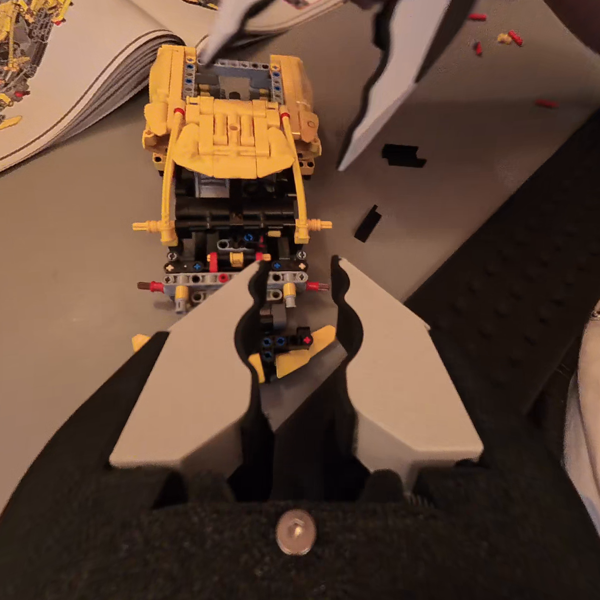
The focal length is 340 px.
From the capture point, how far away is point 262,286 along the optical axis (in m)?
0.123

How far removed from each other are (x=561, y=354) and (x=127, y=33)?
15.38 inches

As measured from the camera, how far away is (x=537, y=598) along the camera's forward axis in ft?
0.144

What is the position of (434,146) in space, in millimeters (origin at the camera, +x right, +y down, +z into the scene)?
(128, -145, 317)

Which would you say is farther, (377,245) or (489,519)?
(377,245)

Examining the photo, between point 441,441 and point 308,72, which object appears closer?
point 441,441

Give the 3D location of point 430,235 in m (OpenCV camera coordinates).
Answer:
(0.107, -0.053, 0.275)

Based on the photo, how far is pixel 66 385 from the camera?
0.650 ft

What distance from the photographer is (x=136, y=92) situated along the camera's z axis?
0.292 m

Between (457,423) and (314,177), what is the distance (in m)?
0.249

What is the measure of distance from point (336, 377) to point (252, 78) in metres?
0.238

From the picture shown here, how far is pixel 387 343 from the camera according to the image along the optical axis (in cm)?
9.0

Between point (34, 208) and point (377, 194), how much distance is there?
0.833ft

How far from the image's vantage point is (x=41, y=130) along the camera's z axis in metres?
0.257

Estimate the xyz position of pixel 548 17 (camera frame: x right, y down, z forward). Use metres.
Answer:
(0.335, -0.379, 0.445)

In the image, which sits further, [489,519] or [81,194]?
[81,194]

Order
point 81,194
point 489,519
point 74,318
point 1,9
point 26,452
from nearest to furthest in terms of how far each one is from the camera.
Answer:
point 489,519 → point 26,452 → point 74,318 → point 81,194 → point 1,9

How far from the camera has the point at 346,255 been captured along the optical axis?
0.257 m

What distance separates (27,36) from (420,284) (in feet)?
1.191

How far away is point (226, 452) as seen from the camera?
0.069m

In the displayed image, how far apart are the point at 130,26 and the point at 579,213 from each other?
390 mm

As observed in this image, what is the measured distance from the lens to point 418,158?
11.90 inches

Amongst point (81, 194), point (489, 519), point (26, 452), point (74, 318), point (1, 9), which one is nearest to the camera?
point (489, 519)
